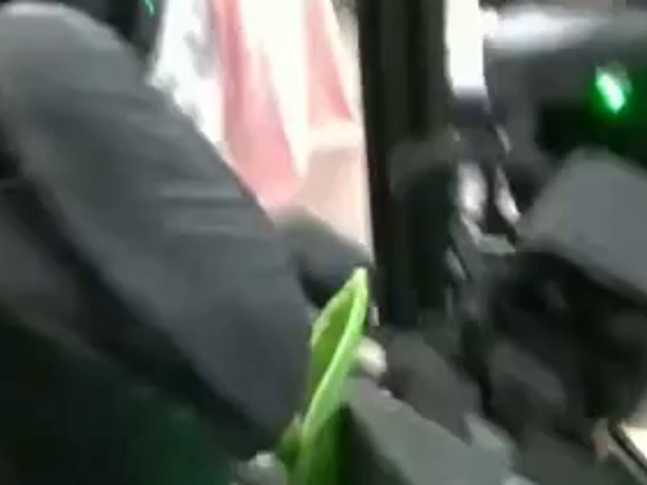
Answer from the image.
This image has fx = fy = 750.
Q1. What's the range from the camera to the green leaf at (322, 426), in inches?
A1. 4.0

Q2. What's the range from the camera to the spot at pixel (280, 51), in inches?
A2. 121.2

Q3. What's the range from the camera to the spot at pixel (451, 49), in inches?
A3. 14.7

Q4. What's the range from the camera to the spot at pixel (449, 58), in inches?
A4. 14.7

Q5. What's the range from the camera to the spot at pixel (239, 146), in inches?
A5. 119.3

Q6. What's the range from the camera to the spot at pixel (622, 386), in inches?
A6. 9.0

